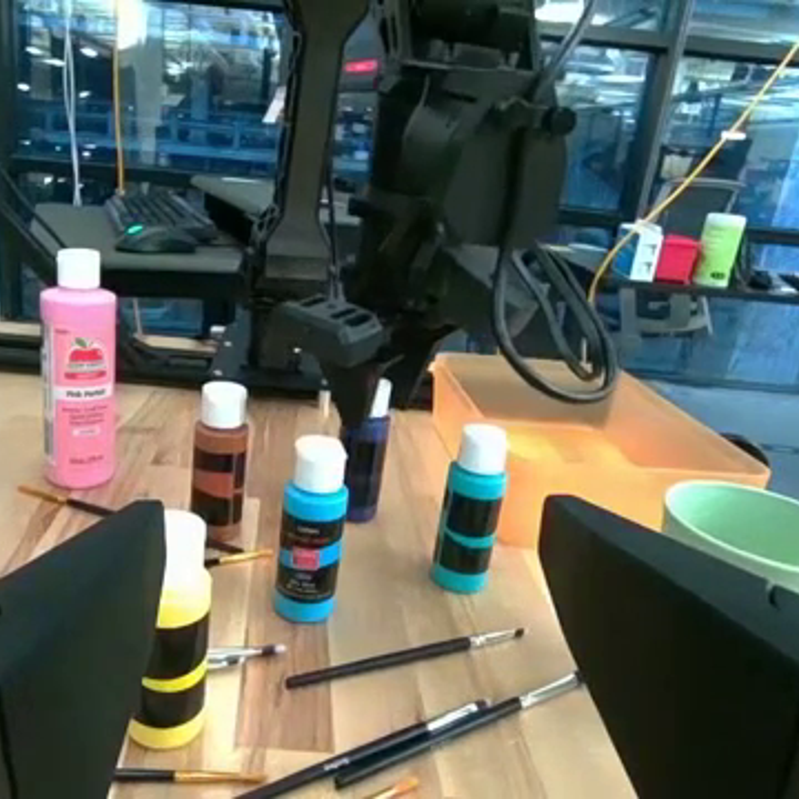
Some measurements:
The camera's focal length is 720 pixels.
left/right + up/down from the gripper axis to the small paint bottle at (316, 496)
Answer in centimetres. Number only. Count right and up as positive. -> (-0.1, -11.9)
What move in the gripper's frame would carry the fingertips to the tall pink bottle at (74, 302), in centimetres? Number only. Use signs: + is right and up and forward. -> (-15.6, -5.0, 36.1)
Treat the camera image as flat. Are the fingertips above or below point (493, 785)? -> Above.
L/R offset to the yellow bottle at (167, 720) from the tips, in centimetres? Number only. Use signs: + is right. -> -6.5
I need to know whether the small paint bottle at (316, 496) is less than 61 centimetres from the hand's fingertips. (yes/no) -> Yes.
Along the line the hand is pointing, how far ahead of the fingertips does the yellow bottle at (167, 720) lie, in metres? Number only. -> 0.135
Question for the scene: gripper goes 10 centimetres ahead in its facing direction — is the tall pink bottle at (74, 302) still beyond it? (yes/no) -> Yes.
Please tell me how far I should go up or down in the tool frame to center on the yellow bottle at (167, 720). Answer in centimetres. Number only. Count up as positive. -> -17.4
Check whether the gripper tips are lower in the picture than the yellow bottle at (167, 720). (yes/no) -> No.
